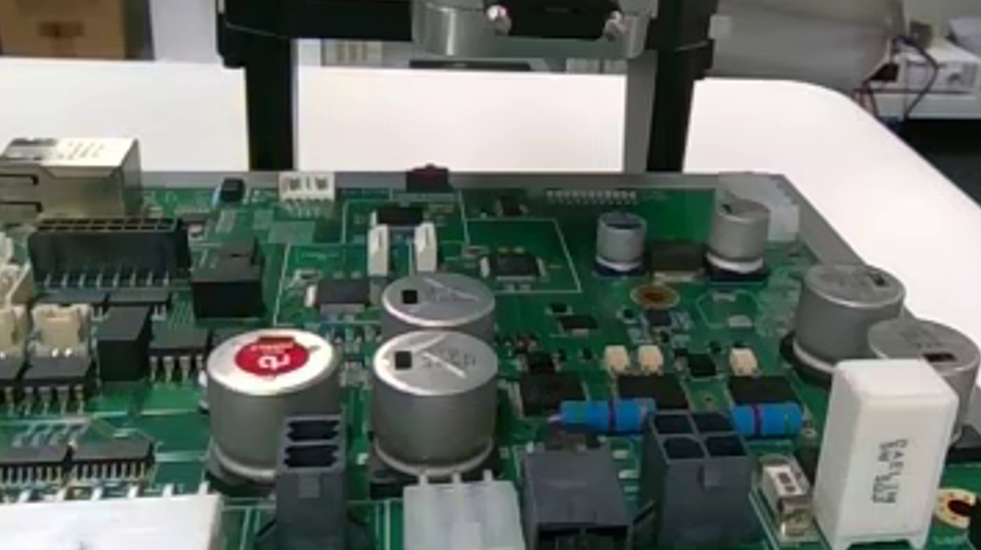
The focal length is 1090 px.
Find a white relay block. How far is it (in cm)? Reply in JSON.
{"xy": [885, 443], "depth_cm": 14.2}
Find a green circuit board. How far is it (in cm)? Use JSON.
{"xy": [559, 302], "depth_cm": 20.7}
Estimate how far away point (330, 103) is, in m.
0.759
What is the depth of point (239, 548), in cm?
13.9
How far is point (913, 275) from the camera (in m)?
0.598
